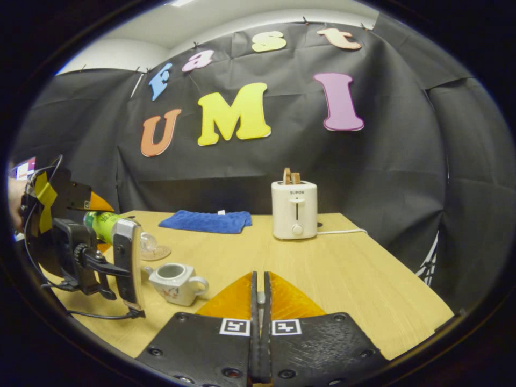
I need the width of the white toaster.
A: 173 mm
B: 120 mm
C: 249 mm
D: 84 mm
B

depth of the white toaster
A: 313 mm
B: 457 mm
B

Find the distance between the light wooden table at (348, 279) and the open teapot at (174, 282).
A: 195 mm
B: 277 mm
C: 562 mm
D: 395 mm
B

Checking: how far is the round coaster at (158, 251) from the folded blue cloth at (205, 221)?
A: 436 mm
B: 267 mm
B

